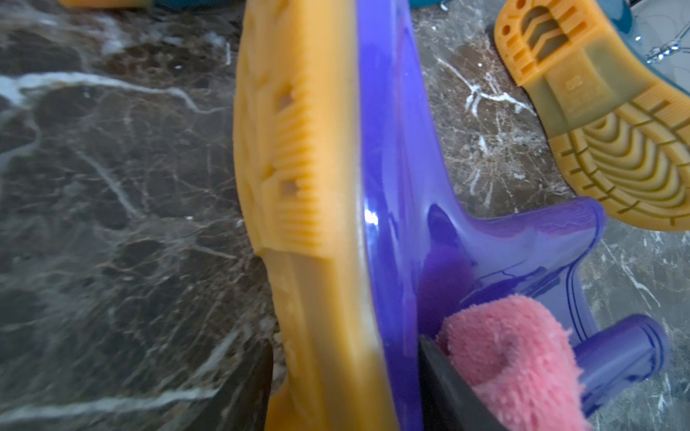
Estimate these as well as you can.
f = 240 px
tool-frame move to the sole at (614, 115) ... Right: 8.8 inches, up: 2.7 inches, forward: 5.8 inches
